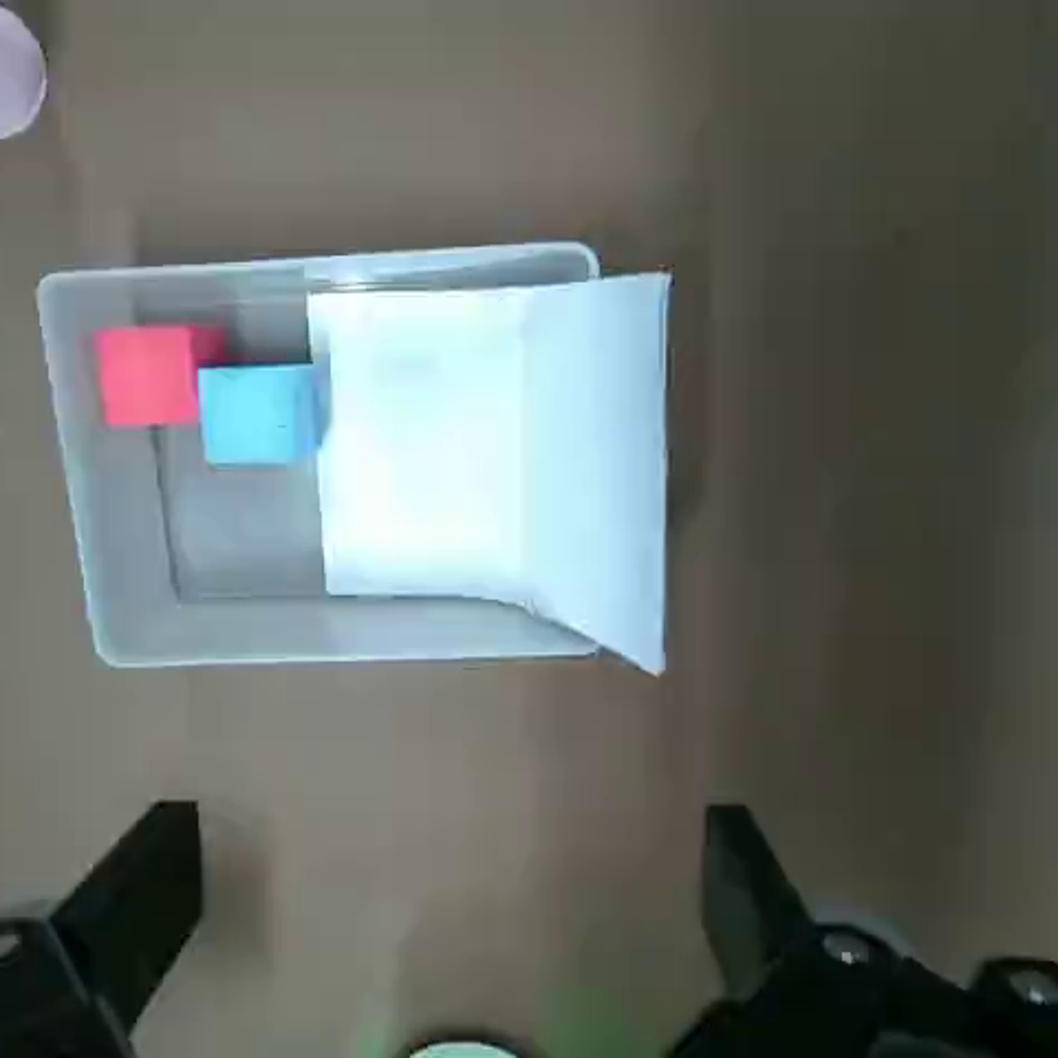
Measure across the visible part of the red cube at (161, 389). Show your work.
Actual span ≈ 6.0 cm
Edges: (160, 328), (163, 425)
Span in the image = √((163 - 160)² + (425 - 328)²) = 97 px
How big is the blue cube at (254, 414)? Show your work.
Actual span ≈ 7.4 cm
Edges: (202, 417), (319, 412)
Span in the image = √((319 - 202)² + (417 - 412)²) = 117 px
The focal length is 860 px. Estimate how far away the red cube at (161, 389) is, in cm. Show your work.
Distance from the camera = focal length · actual span / span in the image = 860 · 6.0 / 97 = 53.2 cm
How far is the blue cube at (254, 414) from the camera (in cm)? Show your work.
Distance from the camera = focal length · actual span / span in the image = 860 · 7.4 / 117 = 54.4 cm
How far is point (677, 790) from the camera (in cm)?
65.3
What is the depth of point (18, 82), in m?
0.526
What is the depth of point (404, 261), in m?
0.496
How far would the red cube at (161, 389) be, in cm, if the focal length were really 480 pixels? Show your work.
Distance from the camera = focal length · actual span / span in the image = 480 · 6.0 / 97 = 29.7 cm
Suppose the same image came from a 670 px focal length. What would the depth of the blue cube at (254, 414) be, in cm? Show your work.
Distance from the camera = focal length · actual span / span in the image = 670 · 7.4 / 117 = 42.4 cm
